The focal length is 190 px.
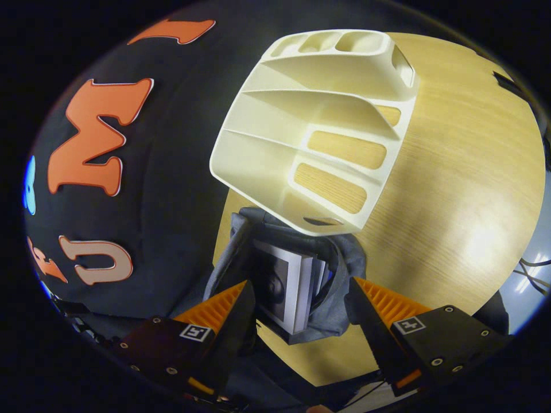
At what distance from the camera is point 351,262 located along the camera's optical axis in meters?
0.245

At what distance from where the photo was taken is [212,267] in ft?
2.489

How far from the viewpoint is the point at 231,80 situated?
1.369ft

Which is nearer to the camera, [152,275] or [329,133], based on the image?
[329,133]

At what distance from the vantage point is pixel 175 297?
670mm

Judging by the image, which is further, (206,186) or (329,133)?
(206,186)

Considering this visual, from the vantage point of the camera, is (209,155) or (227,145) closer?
(227,145)

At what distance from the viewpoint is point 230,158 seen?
0.272 metres

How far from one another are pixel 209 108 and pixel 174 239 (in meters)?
0.494

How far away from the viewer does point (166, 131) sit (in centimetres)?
39.7

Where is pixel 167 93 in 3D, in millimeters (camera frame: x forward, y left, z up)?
(335, 295, 337)

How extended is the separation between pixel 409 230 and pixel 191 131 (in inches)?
22.26

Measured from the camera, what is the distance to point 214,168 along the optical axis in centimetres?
26.3

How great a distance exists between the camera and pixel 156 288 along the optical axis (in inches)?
23.38

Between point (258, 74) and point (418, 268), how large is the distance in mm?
419

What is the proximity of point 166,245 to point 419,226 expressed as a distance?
2.313ft

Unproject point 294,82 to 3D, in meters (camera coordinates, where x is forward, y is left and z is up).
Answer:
(0.257, -0.026, 0.249)
